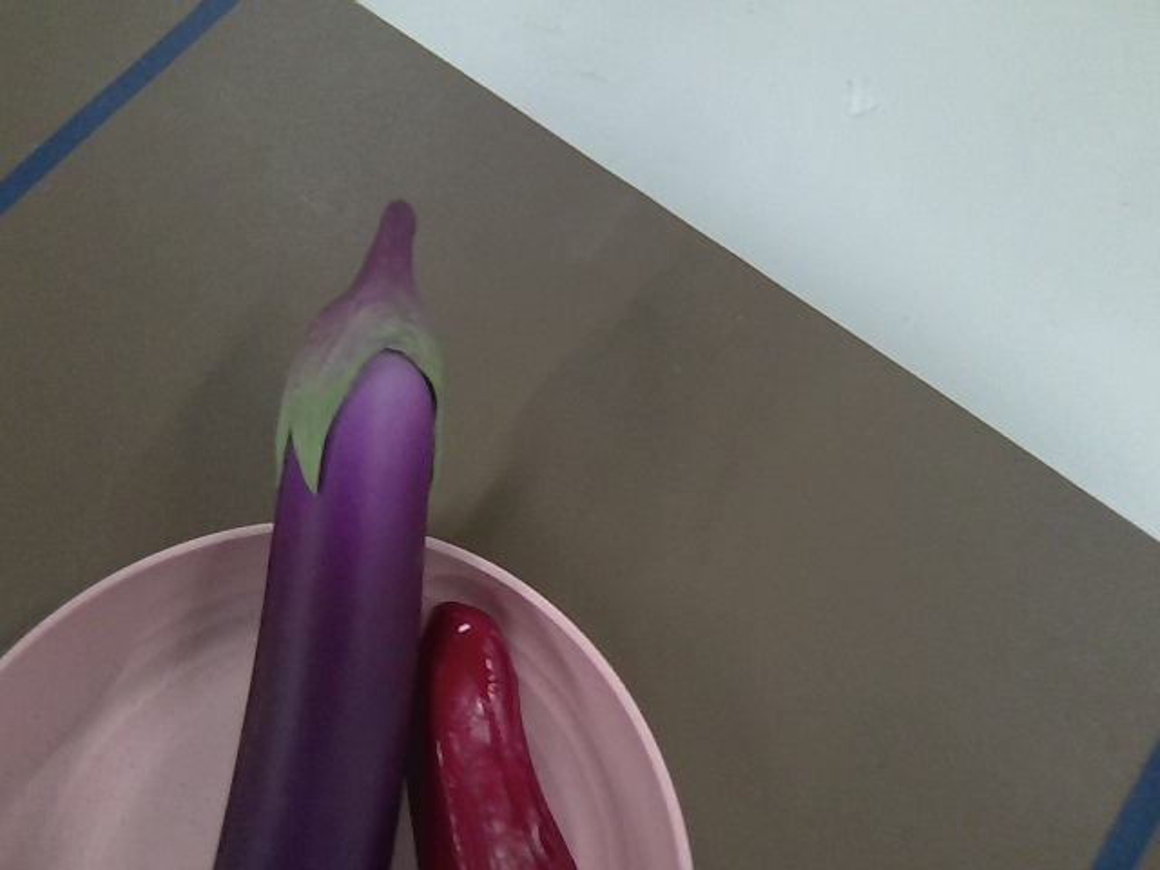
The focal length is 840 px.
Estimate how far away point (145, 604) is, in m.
0.23
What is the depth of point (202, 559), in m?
0.22
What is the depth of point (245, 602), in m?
0.24
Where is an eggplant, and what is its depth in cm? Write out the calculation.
Position in the image: (316, 792)
Endpoints: (274, 530), (423, 551)
Size in the image = √((423 - 274)² + (551 - 530)²) = 150 px
Physical size ≈ 3.4 cm
Depth = focal length · physical size / size in the image = 840 · 3.4 / 150 = 19.0 cm
